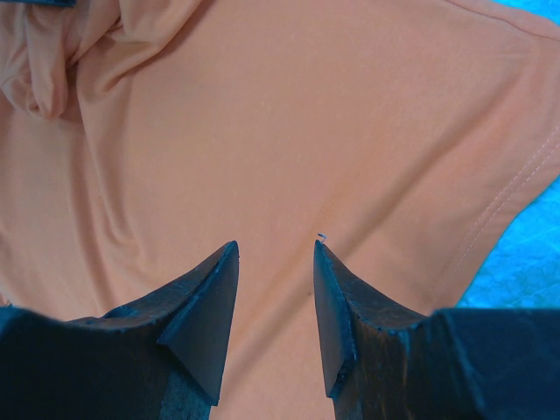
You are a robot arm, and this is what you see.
distance camera the spot at pixel (448, 300)
=> 22.9 centimetres
Is the spot at pixel (456, 244) at a shallower depth than the spot at pixel (357, 304)? Reply YES or NO.
=> NO
Find the distance between the spot at pixel (342, 223) and the camera.
=> 24.6 centimetres
